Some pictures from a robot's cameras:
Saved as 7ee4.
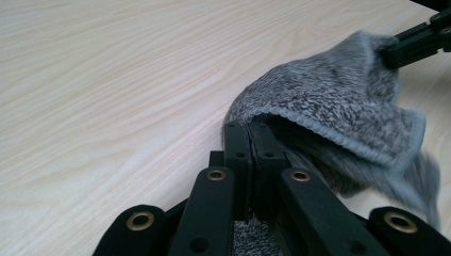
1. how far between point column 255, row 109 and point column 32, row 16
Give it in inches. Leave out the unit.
12.2
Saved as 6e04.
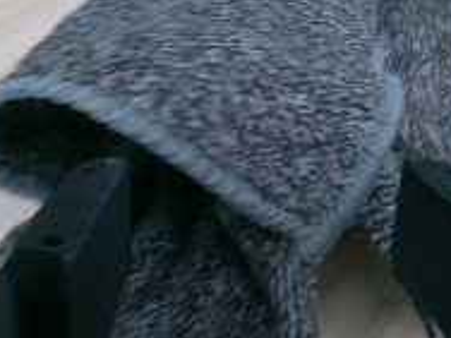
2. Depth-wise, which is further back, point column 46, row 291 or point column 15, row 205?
point column 15, row 205
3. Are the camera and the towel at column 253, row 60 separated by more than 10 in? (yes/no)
no
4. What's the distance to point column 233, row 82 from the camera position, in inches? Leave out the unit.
4.7
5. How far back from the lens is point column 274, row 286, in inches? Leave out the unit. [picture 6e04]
4.7
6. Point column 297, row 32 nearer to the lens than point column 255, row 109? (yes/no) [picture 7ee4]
no
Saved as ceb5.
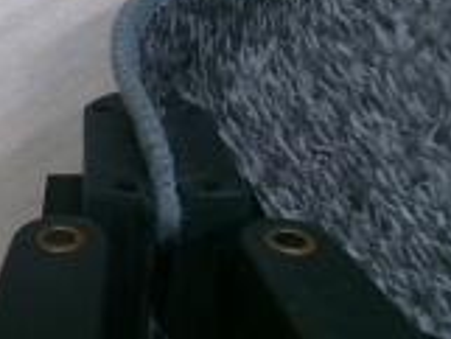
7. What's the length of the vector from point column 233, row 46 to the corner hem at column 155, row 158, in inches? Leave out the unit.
1.4
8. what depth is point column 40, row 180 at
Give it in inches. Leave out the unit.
4.3
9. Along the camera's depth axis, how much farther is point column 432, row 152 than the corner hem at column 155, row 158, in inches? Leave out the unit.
1.2
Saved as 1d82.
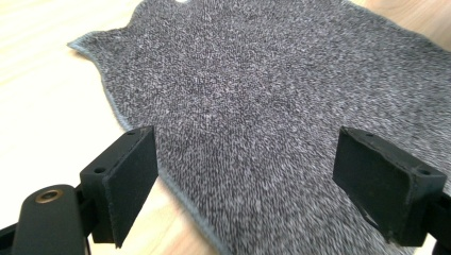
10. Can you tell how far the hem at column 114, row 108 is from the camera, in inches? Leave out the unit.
6.9
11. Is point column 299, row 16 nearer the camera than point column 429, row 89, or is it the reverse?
point column 429, row 89
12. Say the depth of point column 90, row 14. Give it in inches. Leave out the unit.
8.9
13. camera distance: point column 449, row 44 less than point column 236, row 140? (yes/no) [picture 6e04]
no
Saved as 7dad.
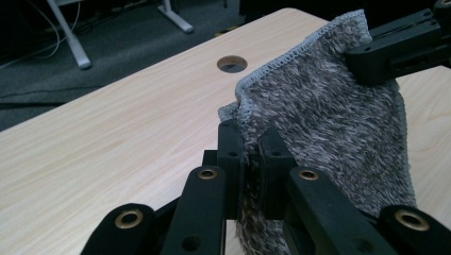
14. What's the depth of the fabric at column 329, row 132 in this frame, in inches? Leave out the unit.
4.6
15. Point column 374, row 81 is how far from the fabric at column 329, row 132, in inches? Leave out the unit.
1.7
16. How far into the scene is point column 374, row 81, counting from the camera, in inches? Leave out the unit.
5.1
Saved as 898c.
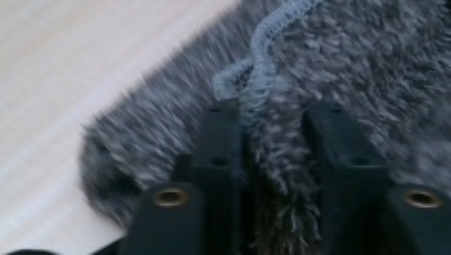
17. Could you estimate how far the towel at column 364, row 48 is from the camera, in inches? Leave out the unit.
4.3
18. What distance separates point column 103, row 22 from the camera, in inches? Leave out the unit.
7.9
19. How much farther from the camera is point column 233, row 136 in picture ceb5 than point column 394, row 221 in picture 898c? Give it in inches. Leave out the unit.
1.5
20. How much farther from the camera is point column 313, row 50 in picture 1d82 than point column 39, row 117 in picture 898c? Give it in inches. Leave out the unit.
1.7
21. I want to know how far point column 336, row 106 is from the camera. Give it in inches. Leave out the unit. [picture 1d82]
7.1
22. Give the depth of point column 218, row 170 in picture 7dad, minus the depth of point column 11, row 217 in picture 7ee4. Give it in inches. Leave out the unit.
-2.7
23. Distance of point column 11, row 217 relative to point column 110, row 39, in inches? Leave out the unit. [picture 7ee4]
7.6
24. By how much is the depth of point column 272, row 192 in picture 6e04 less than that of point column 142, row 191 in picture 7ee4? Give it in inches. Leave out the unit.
1.7
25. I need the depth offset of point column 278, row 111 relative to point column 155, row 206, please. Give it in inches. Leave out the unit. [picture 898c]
1.1
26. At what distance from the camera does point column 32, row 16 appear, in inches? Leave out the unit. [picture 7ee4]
10.7
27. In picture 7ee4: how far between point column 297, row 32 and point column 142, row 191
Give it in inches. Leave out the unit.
10.4
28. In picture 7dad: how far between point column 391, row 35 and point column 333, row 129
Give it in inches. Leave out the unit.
2.4
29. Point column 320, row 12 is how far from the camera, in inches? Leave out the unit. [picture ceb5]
4.7
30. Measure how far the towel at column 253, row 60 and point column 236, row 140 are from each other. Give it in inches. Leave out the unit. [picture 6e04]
0.9
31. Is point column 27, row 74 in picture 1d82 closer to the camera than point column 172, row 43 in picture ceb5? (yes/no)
no
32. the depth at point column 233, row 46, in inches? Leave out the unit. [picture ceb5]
4.4
